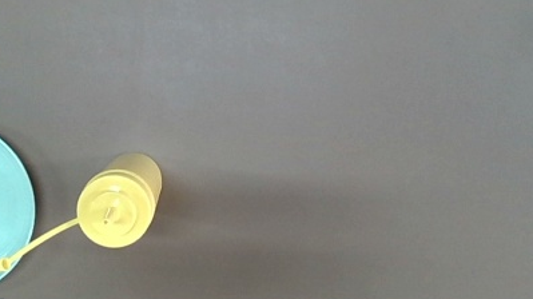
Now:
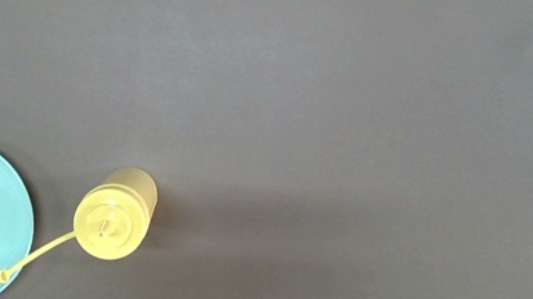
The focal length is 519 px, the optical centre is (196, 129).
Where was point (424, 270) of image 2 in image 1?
[433, 260]
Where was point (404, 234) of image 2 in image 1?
[413, 223]
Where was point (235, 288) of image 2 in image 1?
[241, 277]
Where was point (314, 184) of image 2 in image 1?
[323, 172]
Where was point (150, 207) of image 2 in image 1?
[155, 194]
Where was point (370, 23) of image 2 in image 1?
[383, 6]
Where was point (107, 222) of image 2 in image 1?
[112, 209]
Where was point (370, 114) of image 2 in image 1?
[382, 100]
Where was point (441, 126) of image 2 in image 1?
[454, 113]
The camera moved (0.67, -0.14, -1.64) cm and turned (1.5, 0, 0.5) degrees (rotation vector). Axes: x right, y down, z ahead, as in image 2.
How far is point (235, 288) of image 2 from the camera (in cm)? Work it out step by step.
Match in image 1: (241, 277)
Lens distortion: small
With the camera's turn undone = (241, 277) rotated by (-1.5, 0, -0.5) degrees = (243, 291)
Parallax in x = 243 − 235 = 8 px, too small to triangulate
Estimated depth ≈ 60.5 cm
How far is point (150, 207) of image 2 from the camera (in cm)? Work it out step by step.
Match in image 1: (155, 194)
Lens distortion: small
With the camera's turn undone = (155, 194) rotated by (-1.5, 0, -0.5) degrees = (155, 208)
Parallax in x = 155 − 150 = 5 px, too small to triangulate
Estimated depth ≈ 51.4 cm
